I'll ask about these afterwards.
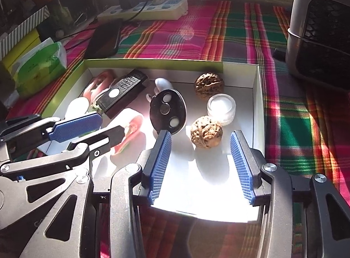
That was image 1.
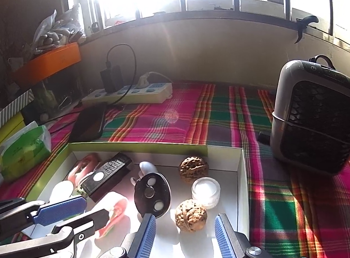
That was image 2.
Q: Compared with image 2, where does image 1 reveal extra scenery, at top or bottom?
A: bottom
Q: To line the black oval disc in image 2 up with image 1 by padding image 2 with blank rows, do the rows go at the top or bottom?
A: bottom
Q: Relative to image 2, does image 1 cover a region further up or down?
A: down
